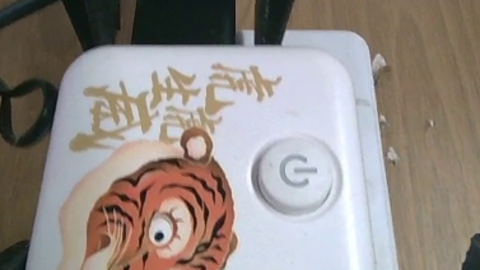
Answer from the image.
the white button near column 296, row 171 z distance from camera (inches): 3
